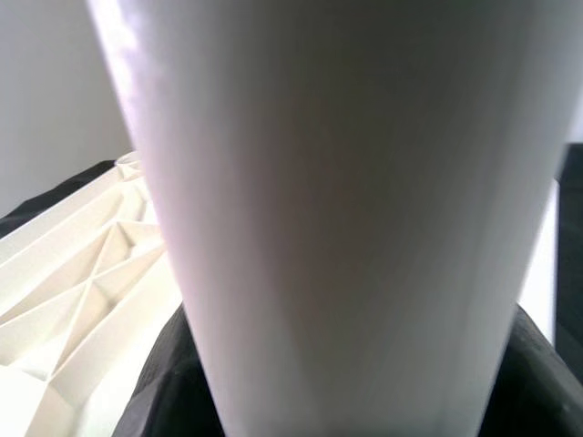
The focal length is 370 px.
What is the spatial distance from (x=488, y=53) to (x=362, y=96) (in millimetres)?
14

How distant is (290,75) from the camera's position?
4.0cm

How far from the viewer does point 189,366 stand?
6.2cm

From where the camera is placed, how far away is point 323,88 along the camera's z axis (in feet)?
0.13

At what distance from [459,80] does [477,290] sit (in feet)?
0.10

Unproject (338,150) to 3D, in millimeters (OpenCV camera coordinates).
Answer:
(5, -8, 43)

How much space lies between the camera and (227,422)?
0.07m

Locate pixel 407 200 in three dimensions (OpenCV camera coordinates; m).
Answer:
(0.014, -0.002, 0.046)

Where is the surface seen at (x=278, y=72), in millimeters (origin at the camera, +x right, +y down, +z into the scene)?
(-2, -16, 40)

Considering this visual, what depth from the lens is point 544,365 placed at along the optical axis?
0.06 meters

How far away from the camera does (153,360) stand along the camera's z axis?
64 millimetres

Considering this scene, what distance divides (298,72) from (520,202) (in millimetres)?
35

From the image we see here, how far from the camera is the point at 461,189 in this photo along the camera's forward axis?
4.6 cm

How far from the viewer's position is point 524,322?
6.6 cm

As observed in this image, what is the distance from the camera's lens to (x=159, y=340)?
0.224 feet

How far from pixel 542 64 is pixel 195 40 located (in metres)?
0.04
